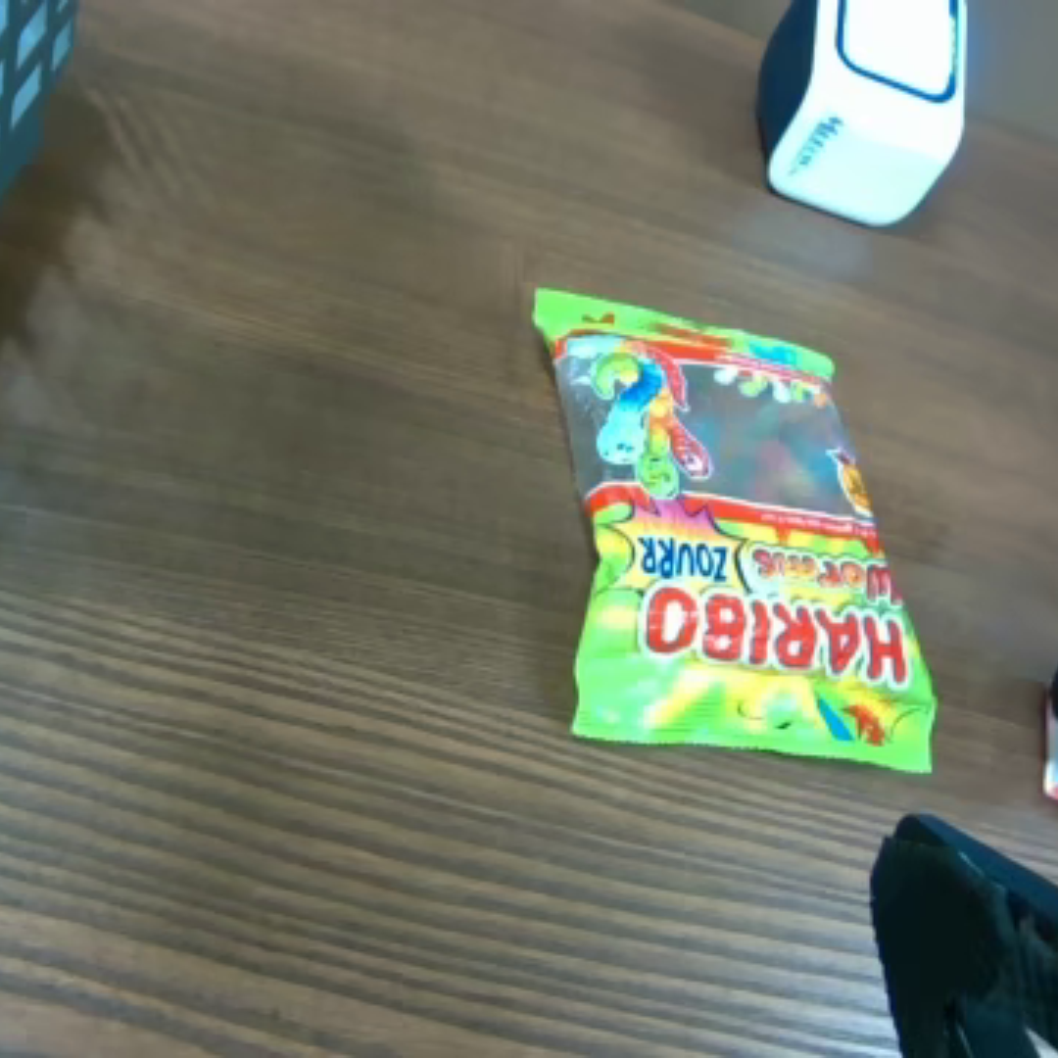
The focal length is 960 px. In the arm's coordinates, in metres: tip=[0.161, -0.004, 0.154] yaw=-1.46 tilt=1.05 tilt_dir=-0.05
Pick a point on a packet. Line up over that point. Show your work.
Packet: at (745, 645)
Going straight down, the gripper lands at: (207, 1028)
Offset right in the image ≈ 0.161 m
Offset up in the image ≈ 0.117 m
Image right, in the arm's axes = (cos(yaw), sin(yaw)) = (cos(-1.46), sin(-1.46)) = (0.111, -0.994)
Image up, in the arm's axes = (-sin(yaw), cos(yaw)) = (0.994, 0.111)
Move = offset right × image right + offset up × image up = 0.161 × (0.111, -0.994) + 0.117 × (0.994, 0.111) = (0.134, -0.147) m
Target = tip + move = (0.161, -0.004) + (0.134, -0.147) = (0.295, -0.151) m
Length of the move = √(0.134² + (-0.147)²) = 0.199 m
Already lined up (within 0.02 m)? 0.199 ≥ 0.02, so no
